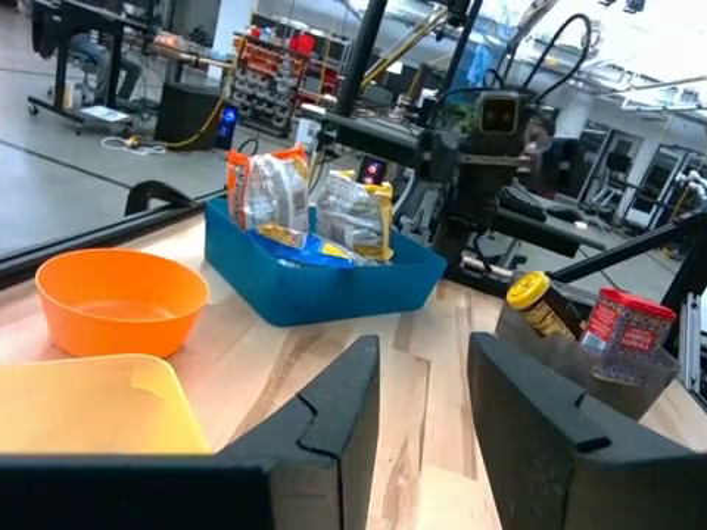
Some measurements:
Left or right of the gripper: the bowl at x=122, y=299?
Measured against the claw, the bowl at x=122, y=299 lies left.
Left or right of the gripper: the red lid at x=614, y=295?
Measured against the claw, the red lid at x=614, y=295 lies right.
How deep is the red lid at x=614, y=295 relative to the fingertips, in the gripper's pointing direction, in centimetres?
Along the gripper's pointing direction, the red lid at x=614, y=295 lies ahead of the fingertips by 32.6 centimetres.
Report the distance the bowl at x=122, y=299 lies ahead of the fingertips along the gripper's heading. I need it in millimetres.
Measured along the approach axis, the fingertips are short of the bowl at x=122, y=299 by 276 millimetres.
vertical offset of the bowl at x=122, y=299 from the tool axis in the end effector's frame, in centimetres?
The up/down move of the end effector in its own frame that lines it up with the bowl at x=122, y=299 is 10.7 centimetres down.
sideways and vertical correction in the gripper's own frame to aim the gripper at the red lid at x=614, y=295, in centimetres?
The sideways and vertical offset from the gripper's axis to the red lid at x=614, y=295 is 21.3 centimetres to the right and 12.3 centimetres down.
